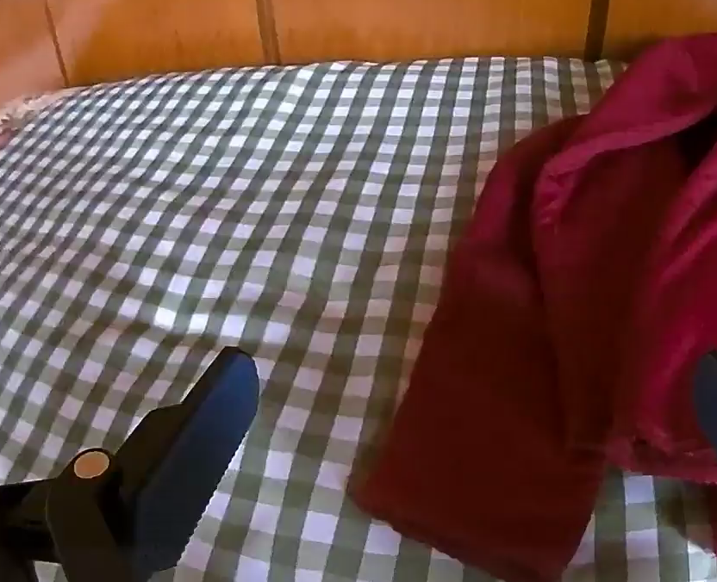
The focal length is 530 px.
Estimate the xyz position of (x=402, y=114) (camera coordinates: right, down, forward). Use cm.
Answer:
(3.8, -16.3, 47.8)

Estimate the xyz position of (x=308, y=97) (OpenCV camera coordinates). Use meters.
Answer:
(-0.055, -0.191, 0.514)

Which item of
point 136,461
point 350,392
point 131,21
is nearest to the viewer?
point 136,461

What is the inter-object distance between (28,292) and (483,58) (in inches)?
19.37

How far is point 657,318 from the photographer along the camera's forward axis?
260 mm

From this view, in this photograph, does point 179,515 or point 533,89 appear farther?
point 533,89

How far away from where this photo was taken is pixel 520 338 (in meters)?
0.288

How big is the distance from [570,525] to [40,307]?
366 millimetres

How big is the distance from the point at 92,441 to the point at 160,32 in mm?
506

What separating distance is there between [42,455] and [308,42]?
0.485 metres

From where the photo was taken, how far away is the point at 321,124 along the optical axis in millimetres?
484

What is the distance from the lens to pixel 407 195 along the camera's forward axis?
0.400 m

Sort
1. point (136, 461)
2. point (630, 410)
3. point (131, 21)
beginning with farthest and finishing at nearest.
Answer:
point (131, 21) > point (630, 410) > point (136, 461)

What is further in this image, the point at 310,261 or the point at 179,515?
the point at 310,261

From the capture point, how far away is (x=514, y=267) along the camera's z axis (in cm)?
32.2

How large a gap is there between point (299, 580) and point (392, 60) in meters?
0.511

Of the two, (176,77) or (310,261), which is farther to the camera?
(176,77)

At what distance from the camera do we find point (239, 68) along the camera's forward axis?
1.907 feet

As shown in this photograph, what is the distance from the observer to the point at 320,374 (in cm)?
29.8

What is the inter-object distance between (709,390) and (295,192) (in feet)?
1.191

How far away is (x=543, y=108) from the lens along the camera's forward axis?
0.451 meters

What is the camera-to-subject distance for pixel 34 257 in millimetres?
393

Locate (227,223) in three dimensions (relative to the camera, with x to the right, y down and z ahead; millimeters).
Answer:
(-101, -48, 398)
